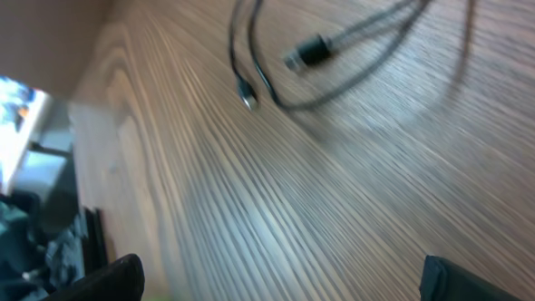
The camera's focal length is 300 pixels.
the small plug @ <247, 92> above/below tool axis (wrist cam) - 0.027 meters up
the small plug @ <247, 92> left/right of gripper - Left
the small plug @ <247, 92> depth along approach from the gripper tips - 0.154 meters
